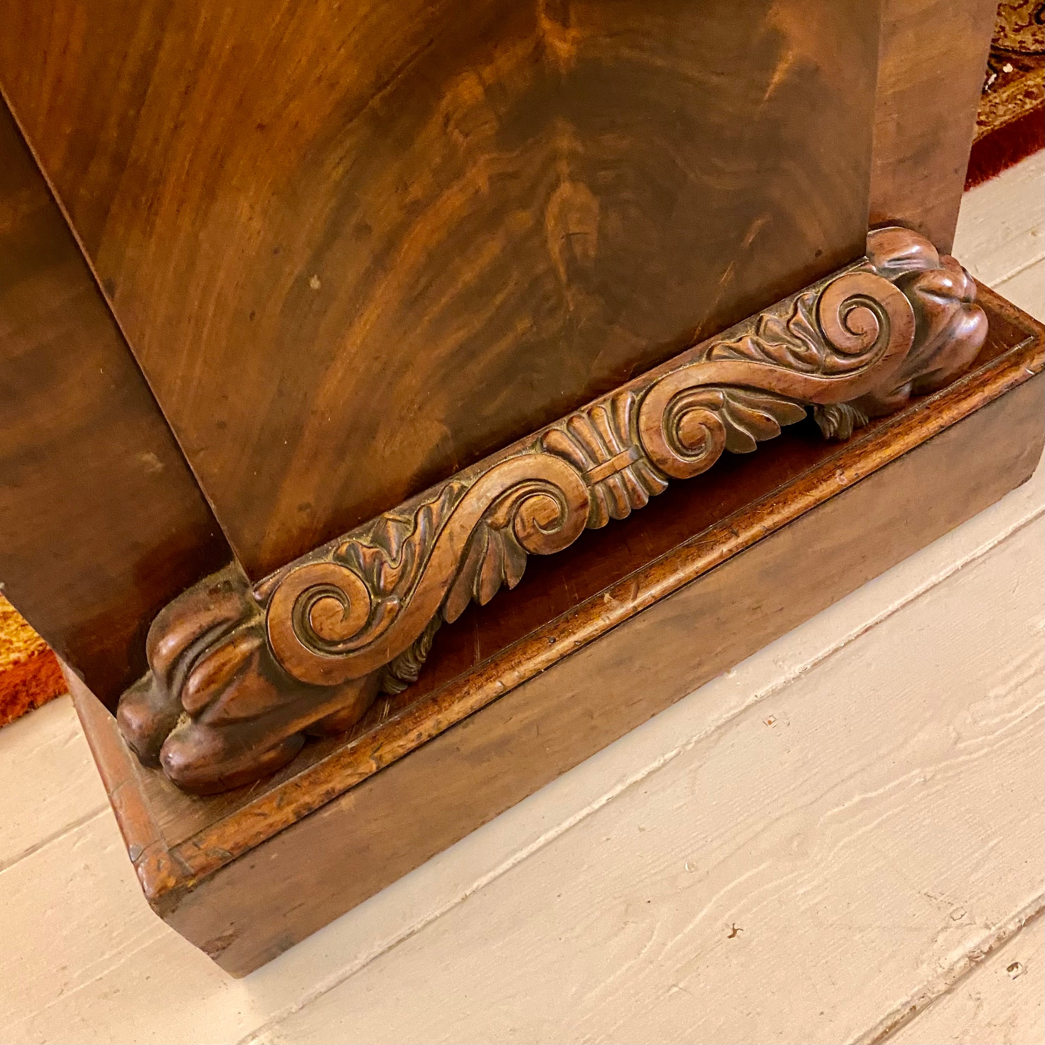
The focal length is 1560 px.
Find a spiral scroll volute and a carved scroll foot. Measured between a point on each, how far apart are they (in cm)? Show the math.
Spiral scroll volute: at (863, 329), depth ≈ 77.8 cm
Carved scroll foot: at (520, 511), depth ≈ 74.7 cm
Gap in the image plane ≈ 19.5 cm
Depth gap = 77.8 - 74.7 = 3.1 cm
Distance = √(gap in the image plane² + depth gap²) = √(19.5² + 3.1²) = 19.7 cm
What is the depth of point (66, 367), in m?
0.64
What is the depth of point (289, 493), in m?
0.70
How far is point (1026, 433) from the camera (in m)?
0.88
